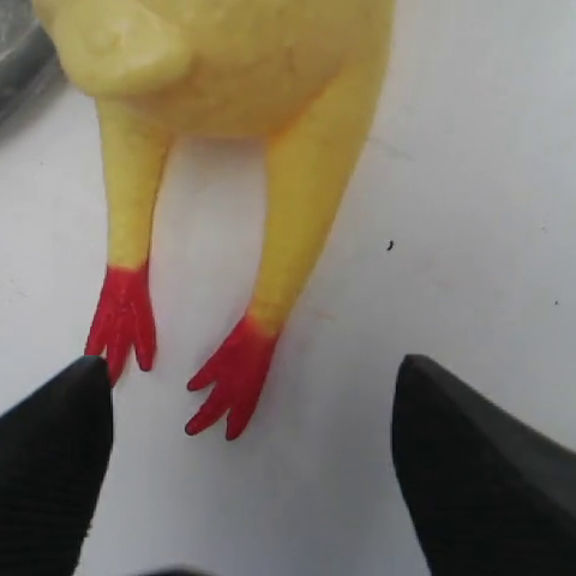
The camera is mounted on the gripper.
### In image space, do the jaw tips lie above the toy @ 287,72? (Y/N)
N

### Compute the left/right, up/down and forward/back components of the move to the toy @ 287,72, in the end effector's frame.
0.009 m right, 0.067 m up and 0.037 m forward

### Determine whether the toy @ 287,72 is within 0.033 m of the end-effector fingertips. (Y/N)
N

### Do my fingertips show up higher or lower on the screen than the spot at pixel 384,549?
higher

